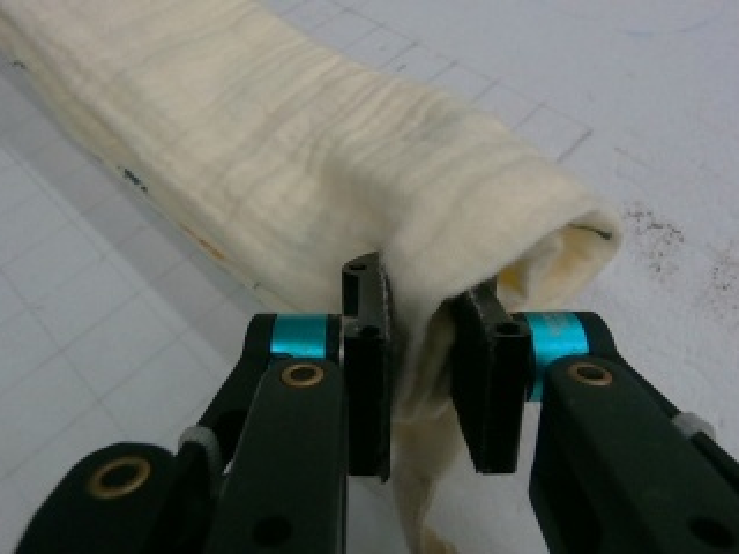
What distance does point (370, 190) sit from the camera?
3.89 inches

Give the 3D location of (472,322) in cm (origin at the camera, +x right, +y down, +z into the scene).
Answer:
(1.7, 0.7, 8.3)

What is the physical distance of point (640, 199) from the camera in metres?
0.155

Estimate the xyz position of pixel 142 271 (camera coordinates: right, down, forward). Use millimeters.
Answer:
(-66, -2, 144)

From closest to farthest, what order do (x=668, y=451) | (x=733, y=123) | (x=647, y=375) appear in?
(x=668, y=451)
(x=647, y=375)
(x=733, y=123)

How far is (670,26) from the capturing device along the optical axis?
0.676 ft

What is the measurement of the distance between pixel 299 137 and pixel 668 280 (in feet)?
0.352

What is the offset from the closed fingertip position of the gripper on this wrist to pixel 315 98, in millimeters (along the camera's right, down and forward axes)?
(-22, -55, 23)

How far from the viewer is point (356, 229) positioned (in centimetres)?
10.0

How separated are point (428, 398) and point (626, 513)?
4.9 centimetres

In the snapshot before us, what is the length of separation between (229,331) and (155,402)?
2.5 cm

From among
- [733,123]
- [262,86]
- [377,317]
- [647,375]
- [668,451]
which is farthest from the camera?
[733,123]

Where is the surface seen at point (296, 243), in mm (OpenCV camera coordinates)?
(-15, -7, 103)

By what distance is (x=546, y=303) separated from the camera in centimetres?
11.0

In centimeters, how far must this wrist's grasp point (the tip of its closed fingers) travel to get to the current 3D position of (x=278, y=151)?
4.9

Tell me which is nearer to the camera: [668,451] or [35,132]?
[668,451]

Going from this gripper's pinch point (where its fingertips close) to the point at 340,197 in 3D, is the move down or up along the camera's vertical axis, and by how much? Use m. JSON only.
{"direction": "up", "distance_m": 0.023}

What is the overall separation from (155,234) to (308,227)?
0.070 metres

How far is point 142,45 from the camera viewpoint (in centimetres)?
16.1

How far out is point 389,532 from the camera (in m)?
0.106

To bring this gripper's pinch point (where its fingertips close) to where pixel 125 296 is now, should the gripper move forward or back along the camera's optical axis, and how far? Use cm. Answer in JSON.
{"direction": "forward", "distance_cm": 2.7}

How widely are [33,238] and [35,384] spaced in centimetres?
5.1

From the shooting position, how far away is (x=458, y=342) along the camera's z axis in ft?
0.297

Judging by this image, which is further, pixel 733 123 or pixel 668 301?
pixel 733 123

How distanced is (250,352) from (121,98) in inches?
4.17

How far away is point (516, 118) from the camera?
17.7cm

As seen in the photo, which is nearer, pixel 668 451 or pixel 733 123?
pixel 668 451
